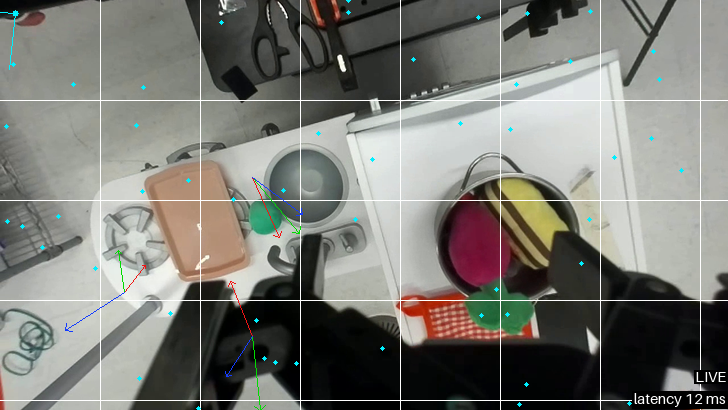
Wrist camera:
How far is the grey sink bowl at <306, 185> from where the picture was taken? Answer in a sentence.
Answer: The grey sink bowl at <306, 185> sits 33.0 inches from the camera.
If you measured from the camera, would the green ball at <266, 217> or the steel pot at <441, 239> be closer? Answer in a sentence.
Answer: Of the green ball at <266, 217> and the steel pot at <441, 239>, the lower depth value goes to the steel pot.
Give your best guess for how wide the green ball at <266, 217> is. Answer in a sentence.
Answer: From the image, the width of the green ball at <266, 217> is estimated at 2.4 inches.
